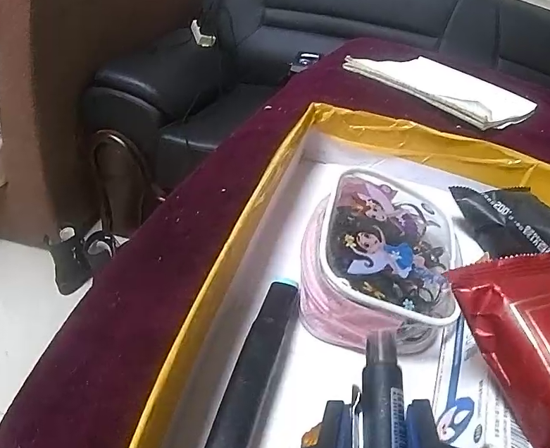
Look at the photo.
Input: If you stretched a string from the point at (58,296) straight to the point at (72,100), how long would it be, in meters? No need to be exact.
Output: 0.56 m.
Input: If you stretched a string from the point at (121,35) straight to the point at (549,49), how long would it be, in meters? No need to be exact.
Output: 1.38 m.
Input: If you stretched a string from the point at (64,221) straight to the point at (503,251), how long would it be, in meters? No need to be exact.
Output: 1.30 m.
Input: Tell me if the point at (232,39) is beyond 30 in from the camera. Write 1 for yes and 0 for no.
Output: 1
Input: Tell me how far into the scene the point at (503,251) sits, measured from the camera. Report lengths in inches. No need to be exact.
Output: 9 in.
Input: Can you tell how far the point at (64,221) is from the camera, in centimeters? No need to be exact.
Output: 125 cm.
